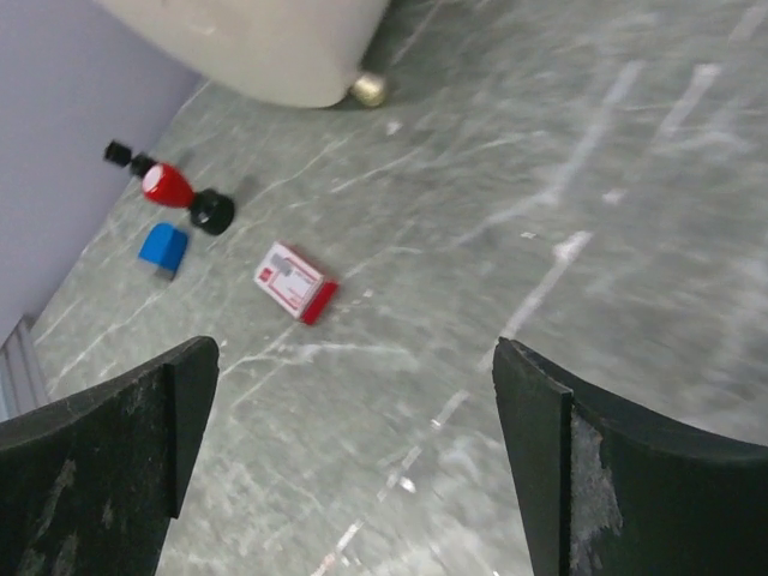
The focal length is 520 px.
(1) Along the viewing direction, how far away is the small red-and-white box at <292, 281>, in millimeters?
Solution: 389 millimeters
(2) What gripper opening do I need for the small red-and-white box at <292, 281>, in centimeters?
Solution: 3.8 centimeters
